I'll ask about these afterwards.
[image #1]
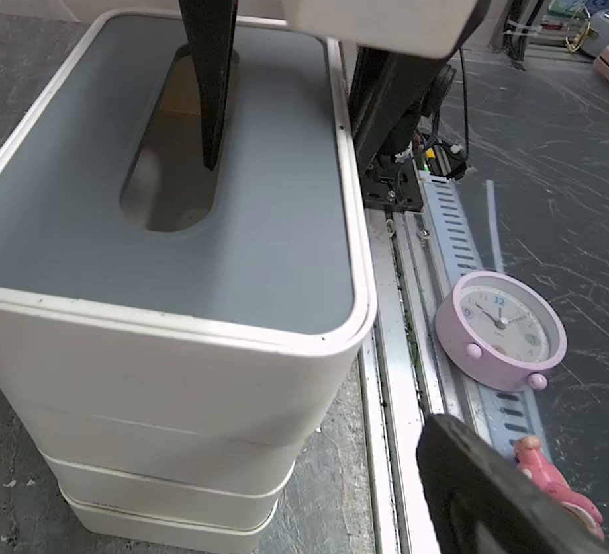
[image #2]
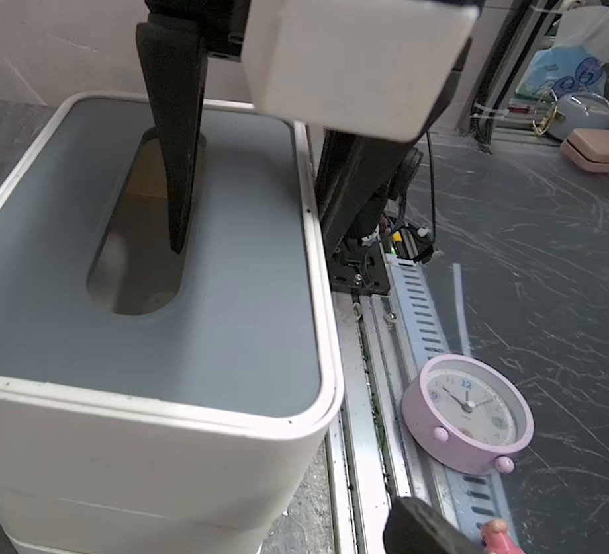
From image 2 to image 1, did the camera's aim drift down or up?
down
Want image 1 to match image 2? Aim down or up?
up
